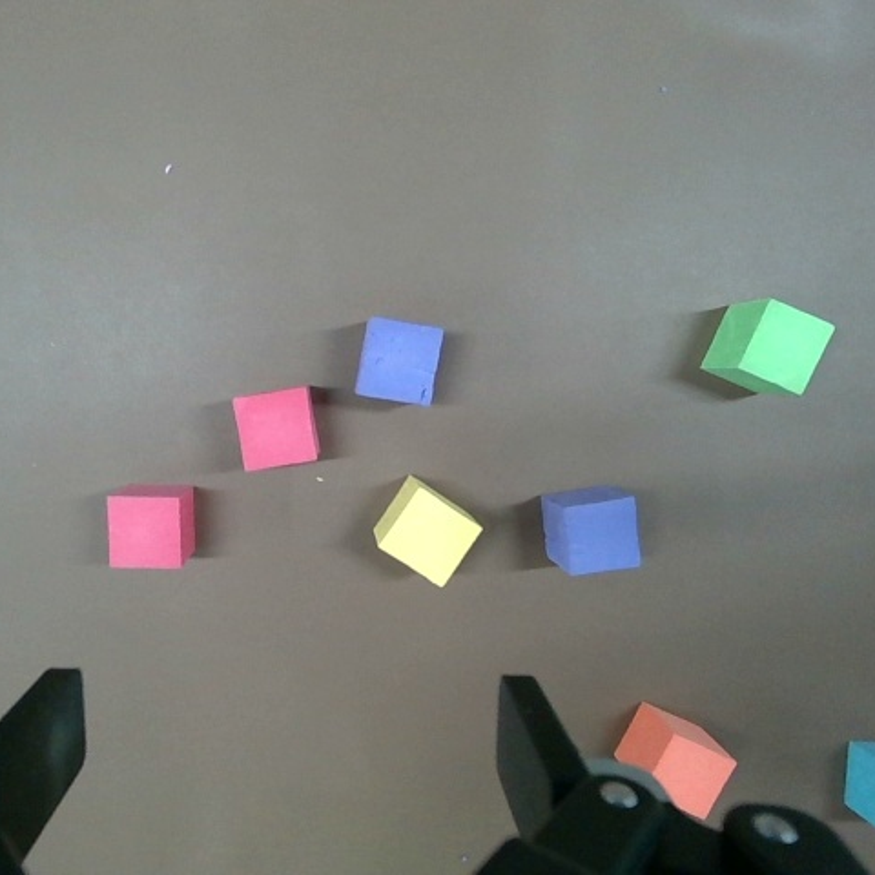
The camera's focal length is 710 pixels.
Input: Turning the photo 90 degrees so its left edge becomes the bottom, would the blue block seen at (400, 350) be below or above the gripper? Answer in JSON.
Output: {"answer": "above"}
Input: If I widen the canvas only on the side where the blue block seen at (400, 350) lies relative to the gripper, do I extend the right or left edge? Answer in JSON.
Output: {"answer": "right"}
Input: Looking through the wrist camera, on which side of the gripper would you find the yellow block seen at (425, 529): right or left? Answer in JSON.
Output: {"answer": "right"}
